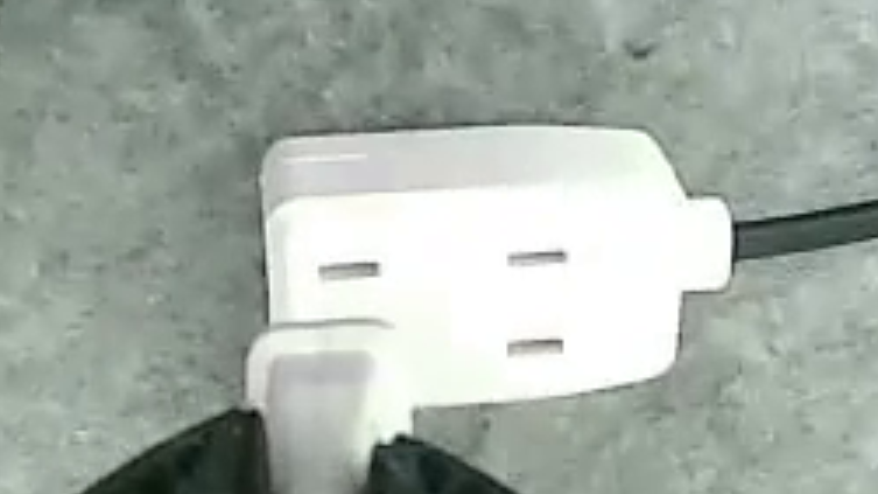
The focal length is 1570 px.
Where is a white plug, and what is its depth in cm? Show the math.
Pixel: (522, 257)
Edge pixels: (270, 278), (728, 251)
Size in the image = sqrt((728 - 270)^2 + (278 - 251)^2) = 459 px
True size ≈ 5.8 cm
Depth = focal length * true size / size in the image = 1570 * 5.8 / 459 = 19.8 cm
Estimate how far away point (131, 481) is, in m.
0.124
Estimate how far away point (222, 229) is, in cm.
19.7
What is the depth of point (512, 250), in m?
0.182
